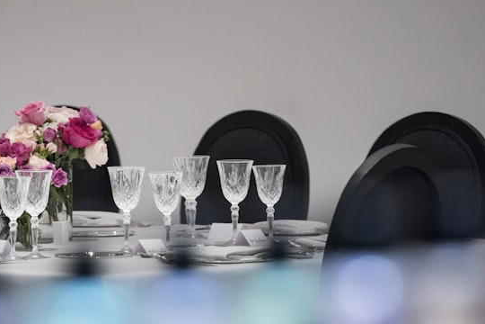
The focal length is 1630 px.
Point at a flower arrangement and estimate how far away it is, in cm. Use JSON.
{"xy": [37, 152], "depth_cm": 359.1}
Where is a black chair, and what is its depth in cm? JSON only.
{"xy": [263, 151], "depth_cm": 456.7}
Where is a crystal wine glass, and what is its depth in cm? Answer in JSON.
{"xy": [37, 202], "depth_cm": 339.9}
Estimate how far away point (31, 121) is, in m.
3.638
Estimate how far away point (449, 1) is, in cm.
598.1
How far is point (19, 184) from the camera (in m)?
3.334
